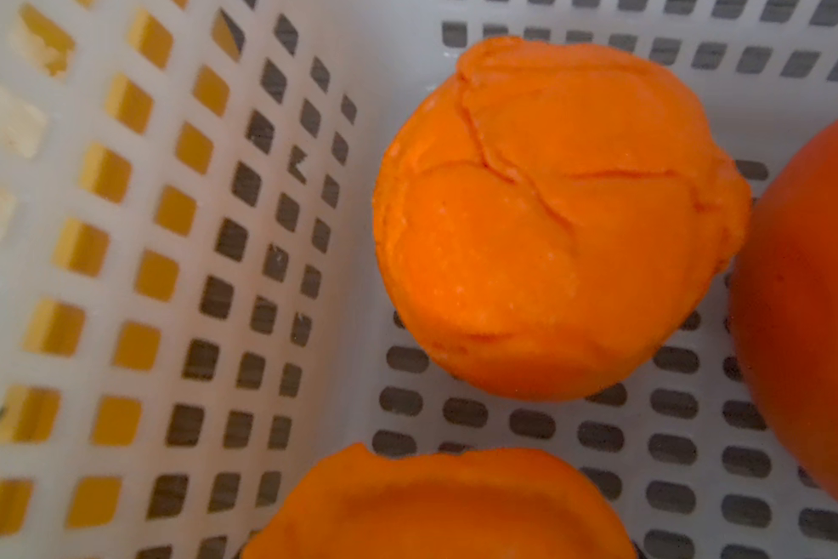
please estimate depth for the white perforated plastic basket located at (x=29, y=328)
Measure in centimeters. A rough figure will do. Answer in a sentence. The estimated depth of the white perforated plastic basket located at (x=29, y=328) from the camera is 8 cm.
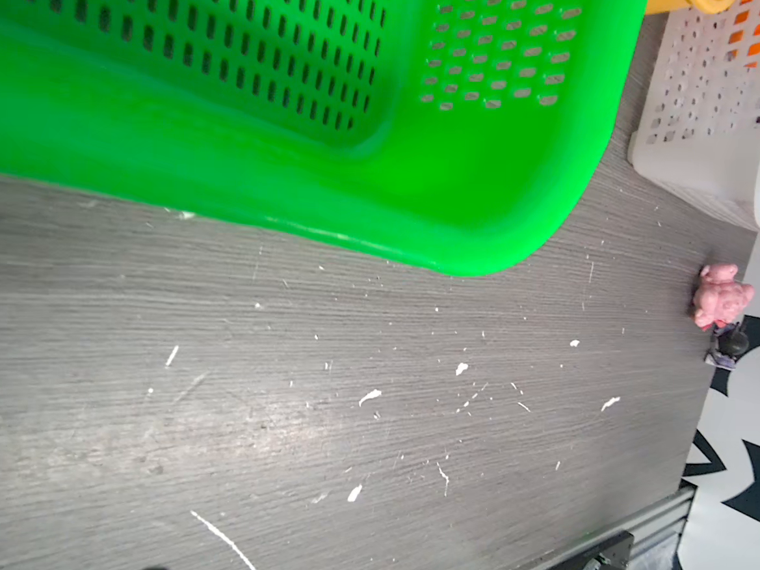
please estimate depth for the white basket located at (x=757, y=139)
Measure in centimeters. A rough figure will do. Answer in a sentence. The estimated depth of the white basket located at (x=757, y=139) from the camera is 26 cm.
